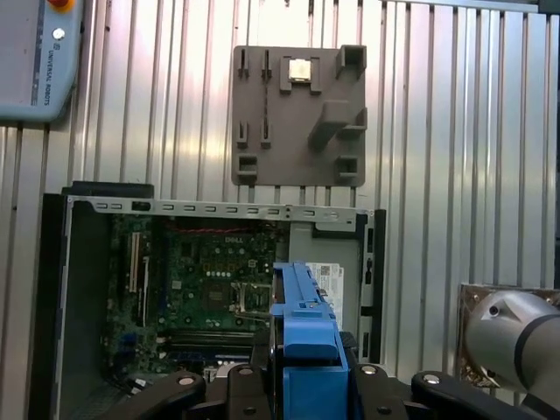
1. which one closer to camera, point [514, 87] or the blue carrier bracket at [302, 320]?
the blue carrier bracket at [302, 320]
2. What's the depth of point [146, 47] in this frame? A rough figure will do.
54 centimetres
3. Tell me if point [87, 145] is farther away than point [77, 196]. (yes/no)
yes
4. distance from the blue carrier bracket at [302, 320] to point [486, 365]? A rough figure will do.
51 centimetres
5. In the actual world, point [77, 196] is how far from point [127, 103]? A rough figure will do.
24 centimetres
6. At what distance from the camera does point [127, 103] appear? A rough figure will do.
54 centimetres
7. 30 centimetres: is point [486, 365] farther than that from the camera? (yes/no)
yes
